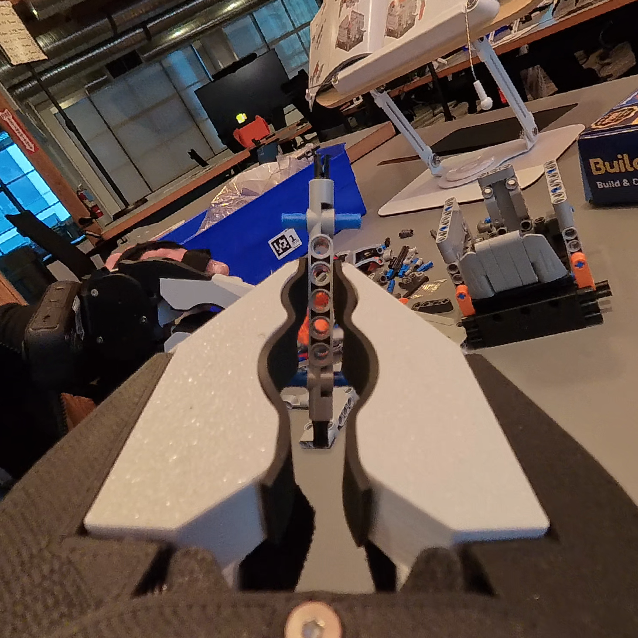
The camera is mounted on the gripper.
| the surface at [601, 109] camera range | 558 mm |
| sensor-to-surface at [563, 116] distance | 611 mm |
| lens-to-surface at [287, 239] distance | 639 mm |
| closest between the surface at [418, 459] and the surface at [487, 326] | the surface at [418, 459] |
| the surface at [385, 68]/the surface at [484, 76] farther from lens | the surface at [484, 76] |
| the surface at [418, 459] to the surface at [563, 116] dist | 685 mm |
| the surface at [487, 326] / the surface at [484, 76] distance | 2585 mm |
